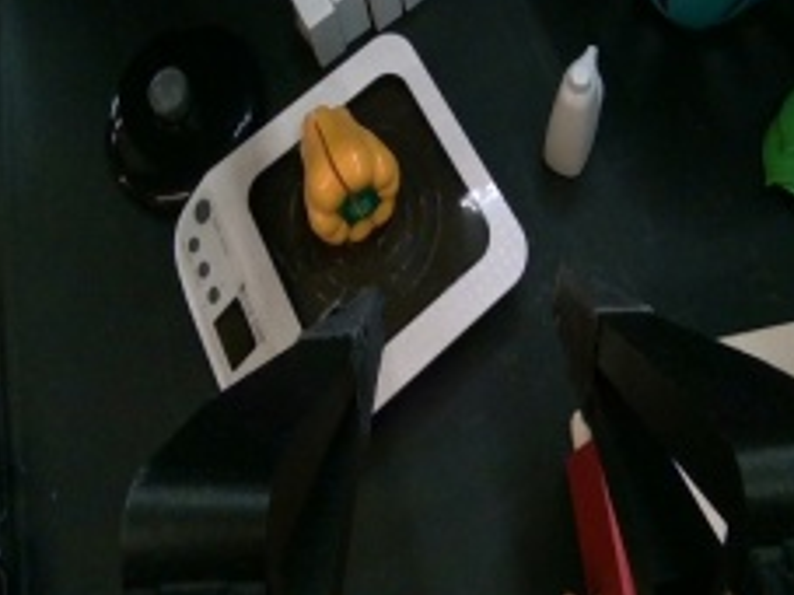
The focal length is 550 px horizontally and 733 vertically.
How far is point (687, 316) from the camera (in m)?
0.329
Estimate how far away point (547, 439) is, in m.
0.316
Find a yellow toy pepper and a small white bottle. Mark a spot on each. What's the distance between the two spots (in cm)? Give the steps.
Yellow toy pepper: at (341, 173), depth ≈ 28.7 cm
Small white bottle: at (578, 110), depth ≈ 31.1 cm
Gap across the image ≈ 13.3 cm
Depth gap = 31.1 - 28.7 = 2.4 cm
Straight-line distance = sqrt(gap across the image^2 + depth gap^2) = sqrt(13.3^2 + 2.4^2) = 13.5 cm
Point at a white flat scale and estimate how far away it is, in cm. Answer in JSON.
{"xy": [431, 246], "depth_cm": 31.9}
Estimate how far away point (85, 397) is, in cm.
34.2
